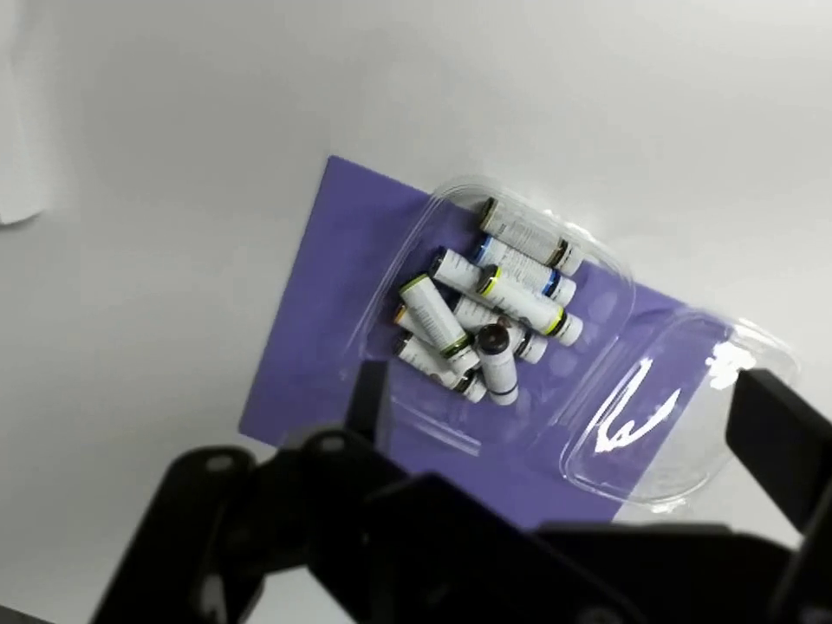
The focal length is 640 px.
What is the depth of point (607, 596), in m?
0.073
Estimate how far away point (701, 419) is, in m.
0.516
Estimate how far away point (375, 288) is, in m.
0.493
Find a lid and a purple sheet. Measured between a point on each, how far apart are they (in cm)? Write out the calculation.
Lid: at (646, 451), depth ≈ 53.1 cm
Purple sheet: at (366, 211), depth ≈ 47.1 cm
Difference across the image ≈ 29.7 cm
Depth difference = 53.1 - 47.1 = 6.0 cm
Distance = √(difference across the image² + depth difference²) = √(29.7² + 6.0²) = 30.3 cm
